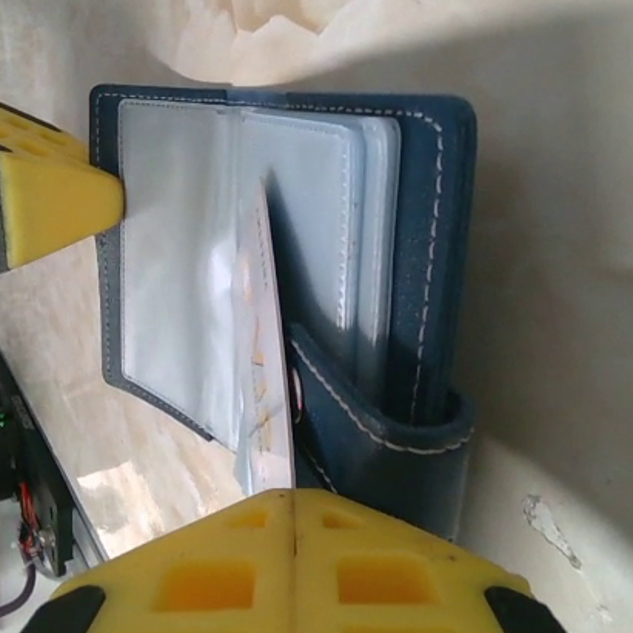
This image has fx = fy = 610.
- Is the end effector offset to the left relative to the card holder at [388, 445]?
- yep
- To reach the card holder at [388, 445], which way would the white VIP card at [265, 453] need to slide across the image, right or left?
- right
